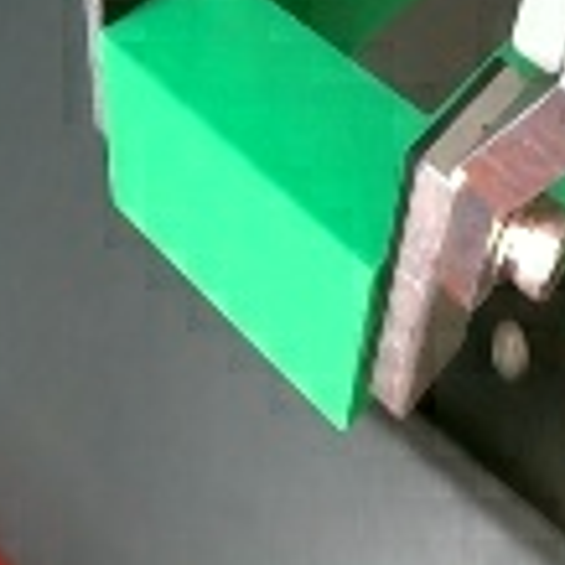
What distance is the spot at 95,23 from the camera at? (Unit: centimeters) 15.7 cm.
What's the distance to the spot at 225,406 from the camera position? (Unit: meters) 0.286 m.
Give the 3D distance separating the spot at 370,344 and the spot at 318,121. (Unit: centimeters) 3.1 cm.
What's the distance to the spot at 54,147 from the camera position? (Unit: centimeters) 33.5 cm.
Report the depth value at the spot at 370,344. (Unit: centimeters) 13.7 cm.
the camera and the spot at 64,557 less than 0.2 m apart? No.
